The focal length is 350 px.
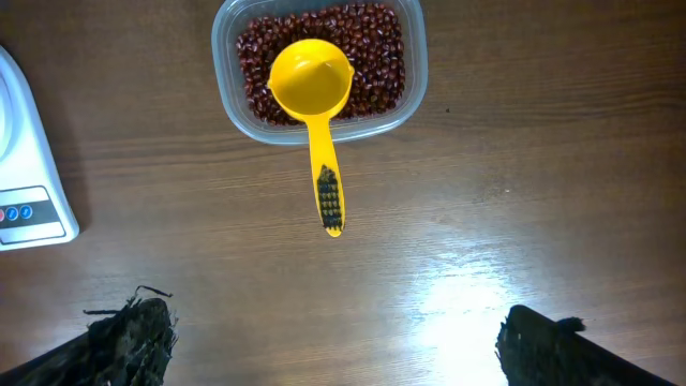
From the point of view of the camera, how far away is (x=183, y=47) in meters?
0.33

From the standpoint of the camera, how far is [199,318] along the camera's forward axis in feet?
1.27

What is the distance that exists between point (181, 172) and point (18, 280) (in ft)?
0.73

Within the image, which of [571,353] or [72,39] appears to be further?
[72,39]

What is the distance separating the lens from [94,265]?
0.37 m

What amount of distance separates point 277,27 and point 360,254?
233 mm

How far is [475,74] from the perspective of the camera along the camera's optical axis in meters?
0.34

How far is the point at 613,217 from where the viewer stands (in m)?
0.37

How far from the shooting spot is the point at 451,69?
1.095 ft

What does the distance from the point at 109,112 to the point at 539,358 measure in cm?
39.3

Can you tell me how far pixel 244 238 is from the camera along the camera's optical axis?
0.37 m

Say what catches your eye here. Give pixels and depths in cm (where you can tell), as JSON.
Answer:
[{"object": "clear tub", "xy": [223, 64]}, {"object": "scoop", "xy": [311, 80], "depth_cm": 27.9}]

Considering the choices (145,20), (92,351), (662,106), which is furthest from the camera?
(662,106)

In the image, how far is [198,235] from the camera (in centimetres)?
36.7

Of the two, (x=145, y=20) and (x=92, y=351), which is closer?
(x=92, y=351)

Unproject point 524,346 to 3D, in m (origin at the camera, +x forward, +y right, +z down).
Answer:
(0.085, 0.045, 0.038)

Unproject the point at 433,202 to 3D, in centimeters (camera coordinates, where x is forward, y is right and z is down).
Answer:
(36.1, 9.7, 1.0)

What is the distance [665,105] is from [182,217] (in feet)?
1.64
